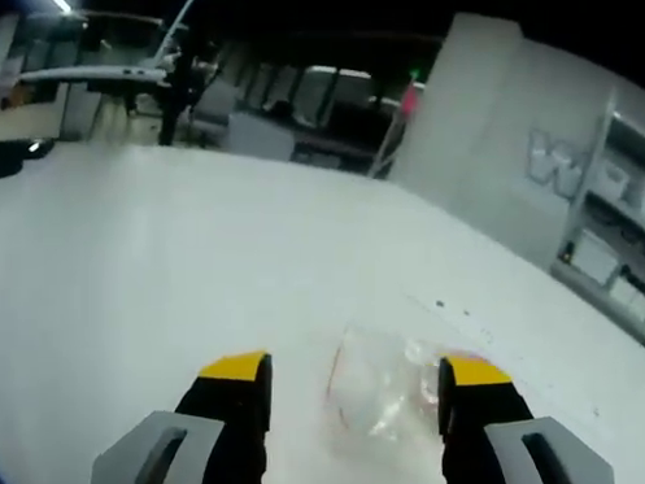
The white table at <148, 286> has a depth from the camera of 16.1 centimeters.
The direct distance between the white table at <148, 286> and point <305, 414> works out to 13.0 centimeters.
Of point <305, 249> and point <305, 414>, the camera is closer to point <305, 414>.
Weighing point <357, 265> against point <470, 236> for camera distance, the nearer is point <357, 265>.
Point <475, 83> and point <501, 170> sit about 94.8 centimeters from each other.
